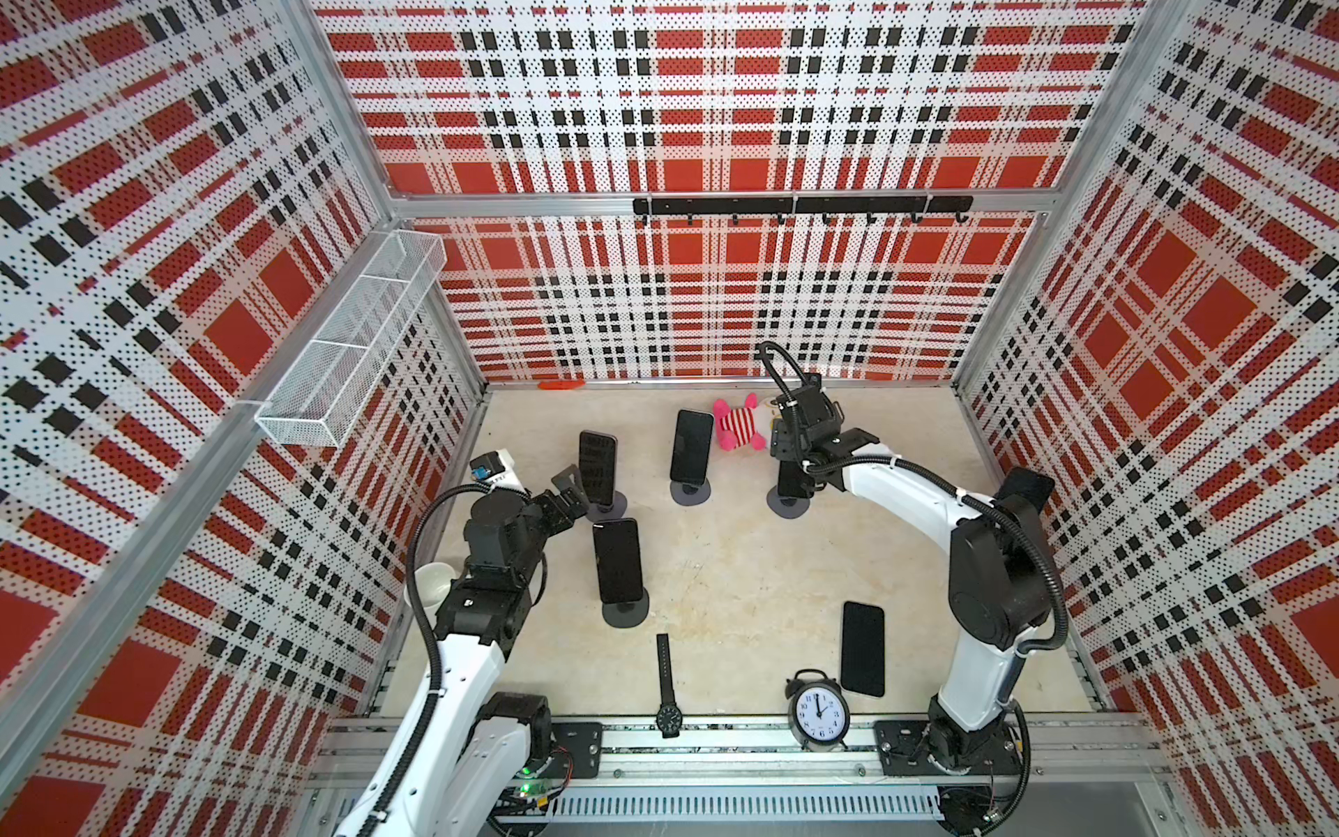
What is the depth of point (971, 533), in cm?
49.4
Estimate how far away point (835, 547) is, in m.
0.96
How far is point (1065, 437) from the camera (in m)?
0.93
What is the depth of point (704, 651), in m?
0.84
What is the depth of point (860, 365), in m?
1.26
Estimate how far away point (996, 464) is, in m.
1.14
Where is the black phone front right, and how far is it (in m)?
(862, 670), 0.817 m
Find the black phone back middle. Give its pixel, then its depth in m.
(689, 460), 0.964 m
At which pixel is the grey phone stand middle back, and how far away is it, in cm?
(683, 493), 103.8 cm
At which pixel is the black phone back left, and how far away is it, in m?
(598, 451), 0.924 m
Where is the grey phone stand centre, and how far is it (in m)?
(789, 508), 1.018 m
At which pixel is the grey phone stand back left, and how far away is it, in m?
(617, 511), 1.013 m
